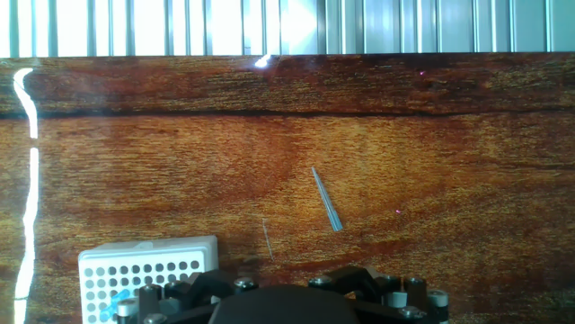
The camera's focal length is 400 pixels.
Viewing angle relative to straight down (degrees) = 1
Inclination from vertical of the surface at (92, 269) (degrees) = 87
